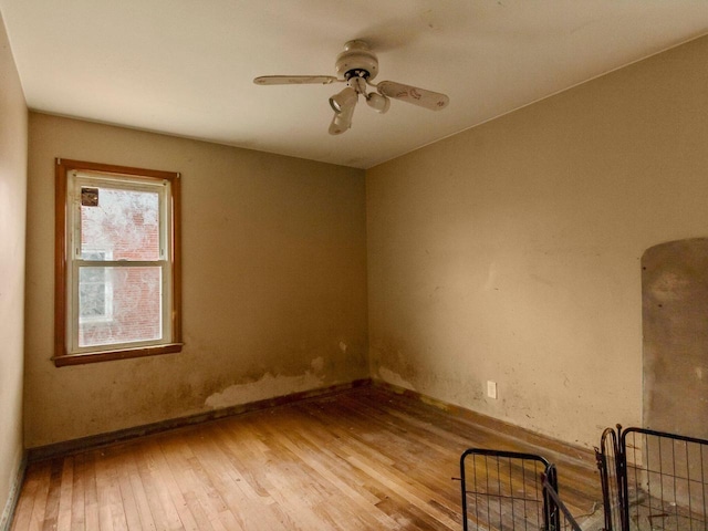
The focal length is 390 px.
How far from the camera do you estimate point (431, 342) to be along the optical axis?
3.67 meters

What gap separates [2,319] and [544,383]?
10.7 feet

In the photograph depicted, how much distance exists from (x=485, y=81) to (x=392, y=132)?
100 cm

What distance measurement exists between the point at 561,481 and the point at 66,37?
364 centimetres

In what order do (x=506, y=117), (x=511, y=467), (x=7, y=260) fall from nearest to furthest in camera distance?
(x=7, y=260) → (x=511, y=467) → (x=506, y=117)

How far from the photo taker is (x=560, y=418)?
267 cm

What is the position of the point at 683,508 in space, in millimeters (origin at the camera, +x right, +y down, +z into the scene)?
(1746, 1288, 2064)

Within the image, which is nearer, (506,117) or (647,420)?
(647,420)

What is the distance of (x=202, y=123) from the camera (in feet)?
10.1

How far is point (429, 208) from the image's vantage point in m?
3.69

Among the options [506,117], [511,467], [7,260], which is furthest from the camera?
[506,117]

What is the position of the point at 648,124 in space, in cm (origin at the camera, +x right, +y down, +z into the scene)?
(170, -82, 225)

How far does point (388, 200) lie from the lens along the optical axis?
13.7 feet

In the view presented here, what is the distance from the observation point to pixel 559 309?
8.82 feet

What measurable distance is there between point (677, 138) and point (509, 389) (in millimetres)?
1952

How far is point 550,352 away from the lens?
2.74 meters

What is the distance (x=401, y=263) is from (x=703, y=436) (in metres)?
2.57

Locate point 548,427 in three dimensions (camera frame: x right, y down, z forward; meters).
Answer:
(1.37, 1.14, 2.74)

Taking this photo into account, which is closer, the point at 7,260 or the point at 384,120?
the point at 7,260

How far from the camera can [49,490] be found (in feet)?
7.65

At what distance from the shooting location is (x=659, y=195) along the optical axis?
221cm

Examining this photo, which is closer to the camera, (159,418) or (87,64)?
(87,64)

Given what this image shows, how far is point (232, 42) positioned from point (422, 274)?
2.51 m
